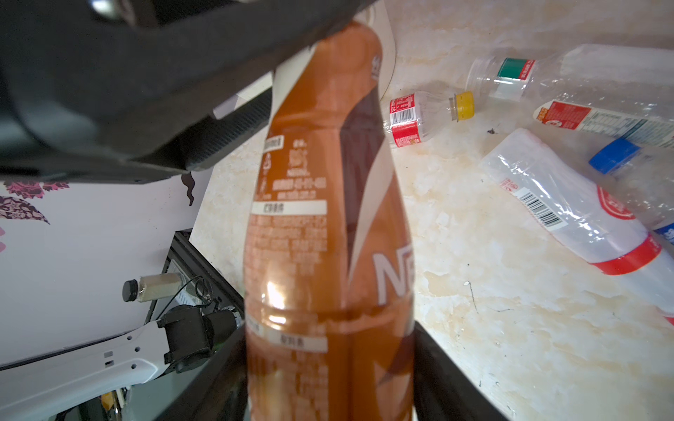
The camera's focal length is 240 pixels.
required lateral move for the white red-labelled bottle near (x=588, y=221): right
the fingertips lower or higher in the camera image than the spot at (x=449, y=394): higher
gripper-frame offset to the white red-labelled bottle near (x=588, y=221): 0.232 metres right; 0.022 metres down; 0.113 metres forward
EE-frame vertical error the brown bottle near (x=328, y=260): 0.047 metres up
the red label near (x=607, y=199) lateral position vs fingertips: 0.244 metres right
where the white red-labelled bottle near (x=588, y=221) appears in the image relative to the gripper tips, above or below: above
